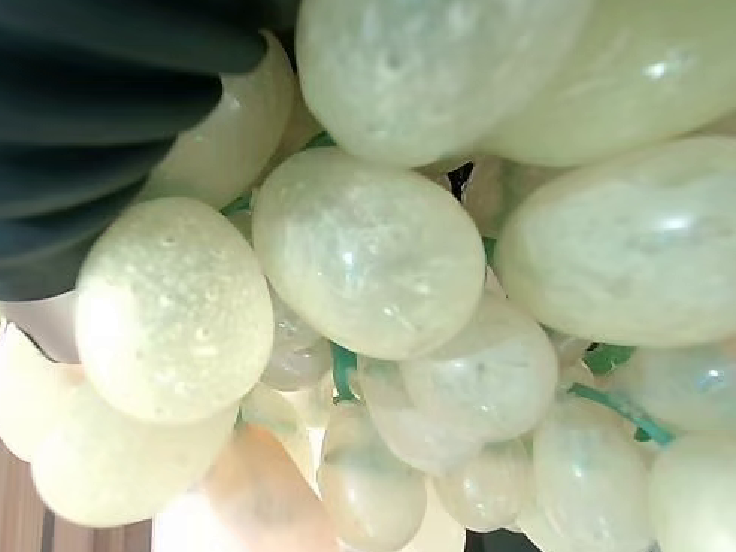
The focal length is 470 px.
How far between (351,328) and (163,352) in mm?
24

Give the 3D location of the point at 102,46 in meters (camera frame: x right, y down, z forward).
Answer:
(-0.025, -0.022, 0.046)

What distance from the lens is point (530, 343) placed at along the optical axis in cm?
6.9

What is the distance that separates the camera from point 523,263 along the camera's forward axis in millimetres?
69

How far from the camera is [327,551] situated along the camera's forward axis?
82 millimetres

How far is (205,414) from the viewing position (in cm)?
6.2

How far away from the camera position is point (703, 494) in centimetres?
6.6

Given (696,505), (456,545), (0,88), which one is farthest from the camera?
(456,545)

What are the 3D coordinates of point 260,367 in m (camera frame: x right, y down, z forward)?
(-0.016, 0.013, 0.066)

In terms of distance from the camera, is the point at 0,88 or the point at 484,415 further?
the point at 484,415

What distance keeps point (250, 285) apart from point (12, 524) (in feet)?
1.43

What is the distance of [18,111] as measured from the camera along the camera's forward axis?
0.146 feet

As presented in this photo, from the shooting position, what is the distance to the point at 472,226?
2.50 inches

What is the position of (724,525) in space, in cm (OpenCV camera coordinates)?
(4.6, 3.2, 6.1)

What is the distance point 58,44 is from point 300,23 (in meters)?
0.03

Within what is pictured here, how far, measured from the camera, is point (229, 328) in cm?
5.9

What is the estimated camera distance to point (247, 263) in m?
0.06

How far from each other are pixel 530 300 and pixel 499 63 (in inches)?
1.29

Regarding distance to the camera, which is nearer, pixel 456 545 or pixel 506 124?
pixel 506 124

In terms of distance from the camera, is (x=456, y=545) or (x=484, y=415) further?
(x=456, y=545)

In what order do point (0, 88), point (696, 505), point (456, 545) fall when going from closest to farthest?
point (0, 88), point (696, 505), point (456, 545)

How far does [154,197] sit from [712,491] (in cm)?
8.5

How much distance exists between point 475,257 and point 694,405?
0.145ft
